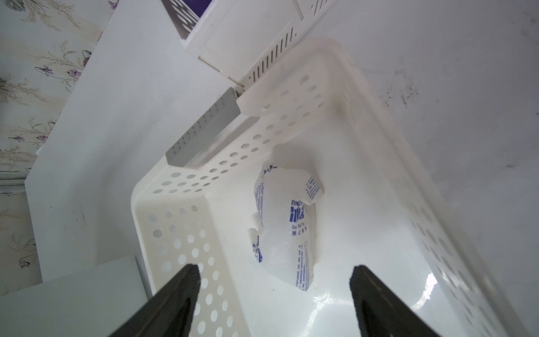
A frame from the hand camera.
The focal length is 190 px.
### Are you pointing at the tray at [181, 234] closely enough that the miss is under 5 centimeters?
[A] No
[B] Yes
A

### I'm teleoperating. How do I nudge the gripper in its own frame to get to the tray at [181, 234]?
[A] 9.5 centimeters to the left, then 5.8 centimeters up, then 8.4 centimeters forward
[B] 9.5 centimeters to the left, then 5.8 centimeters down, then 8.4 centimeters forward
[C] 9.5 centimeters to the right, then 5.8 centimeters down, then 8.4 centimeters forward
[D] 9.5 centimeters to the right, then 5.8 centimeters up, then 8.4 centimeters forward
B

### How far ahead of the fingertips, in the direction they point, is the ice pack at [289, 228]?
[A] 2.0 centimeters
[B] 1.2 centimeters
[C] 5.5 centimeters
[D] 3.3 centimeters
C

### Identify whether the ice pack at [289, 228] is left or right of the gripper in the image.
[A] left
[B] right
B

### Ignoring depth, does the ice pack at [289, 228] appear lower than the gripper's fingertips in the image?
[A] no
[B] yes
A

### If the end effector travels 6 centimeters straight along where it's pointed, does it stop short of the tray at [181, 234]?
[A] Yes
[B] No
A

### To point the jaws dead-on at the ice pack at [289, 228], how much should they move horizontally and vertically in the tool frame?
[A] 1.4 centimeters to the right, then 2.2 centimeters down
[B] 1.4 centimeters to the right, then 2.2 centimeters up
A

